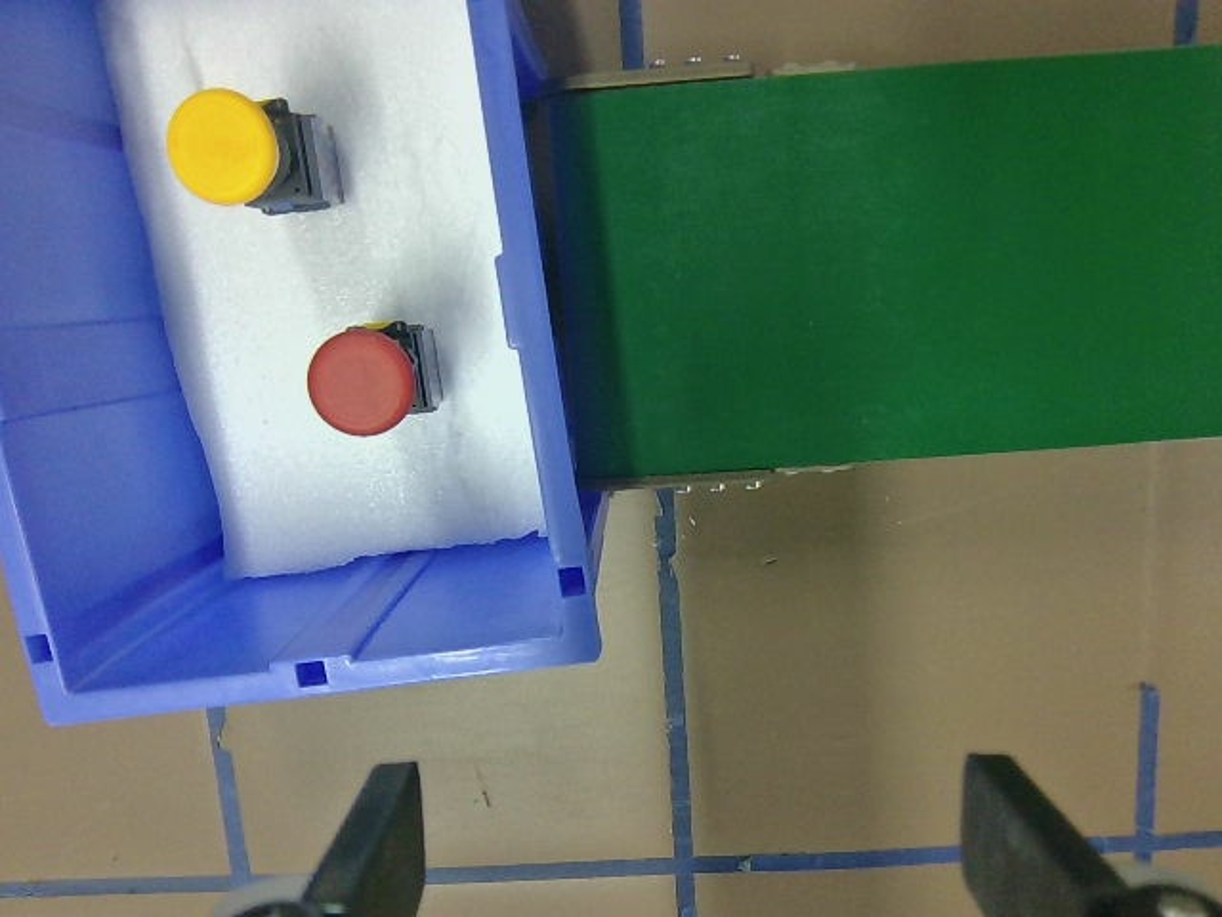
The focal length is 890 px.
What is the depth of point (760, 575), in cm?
43.7
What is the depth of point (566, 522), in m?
0.29
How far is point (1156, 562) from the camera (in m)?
0.43
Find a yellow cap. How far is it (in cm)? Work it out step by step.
Position in the image: (222, 148)
Opposite edges: (222, 88), (222, 203)
Size in the image = 203 - 88 = 115 px
Actual size ≈ 3.8 cm
Depth = focal length × actual size / size in the image = 890 × 3.8 / 115 = 29.4 cm
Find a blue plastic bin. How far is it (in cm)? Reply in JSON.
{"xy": [134, 625], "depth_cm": 34.8}
